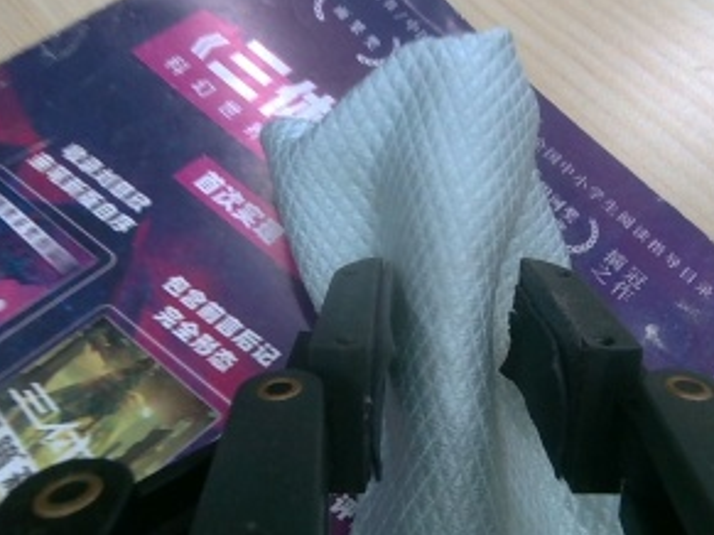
The estimated depth of the white cloth seen at <423, 192> from the camera is 0.093 m.
The estimated distance from the white cloth seen at <423, 192> to the point at <175, 403> is 0.070 m.
Ranking the point at <175, 403> and the point at <330, 391> by depth, the farther comes out as the point at <175, 403>.
The point at <300, 381> sits 0.068 m from the camera.
Of the point at <550, 425> and the point at <668, 35>, the camera is closer to the point at <550, 425>.
Relative to the camera, the point at <651, 217> sits at a depth of 0.139 m.
Along the camera's viewing axis, the point at <371, 11> is 0.159 m out.
Taking depth into account, the point at <300, 381> and the point at <668, 35> are 0.185 m apart.
